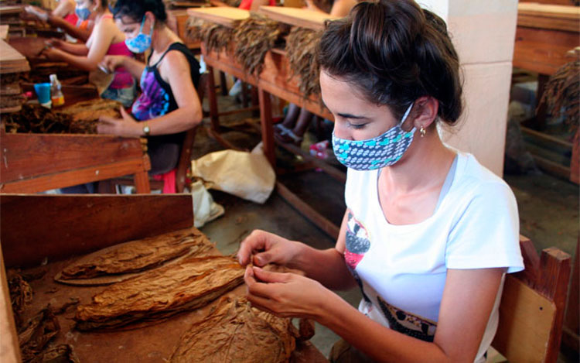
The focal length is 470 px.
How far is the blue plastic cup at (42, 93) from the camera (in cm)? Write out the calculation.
Edge pixels: (42, 82), (42, 104)
Actual size ≈ 15.2 cm
Size in pixels = 104 − 82 = 22 px
Distance = focal length × actual size ÷ size in pixels = 470 × 15.2 ÷ 22 = 324.7 cm
